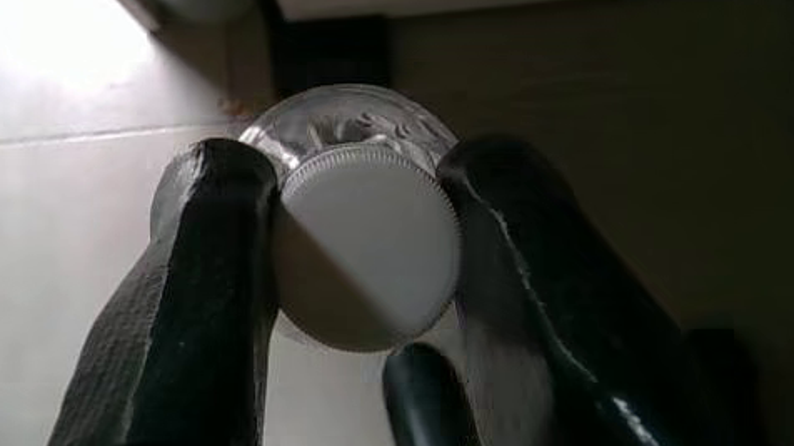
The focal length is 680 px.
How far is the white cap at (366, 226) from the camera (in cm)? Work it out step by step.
True size: about 2.7 cm
Edges: (366, 144), (366, 349)
Size in the image = 349 - 144 = 205 px
Depth = focal length * true size / size in the image = 680 * 2.7 / 205 = 9.0 cm
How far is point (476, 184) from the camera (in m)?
0.085
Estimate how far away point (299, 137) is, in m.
0.117
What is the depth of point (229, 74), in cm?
69.2
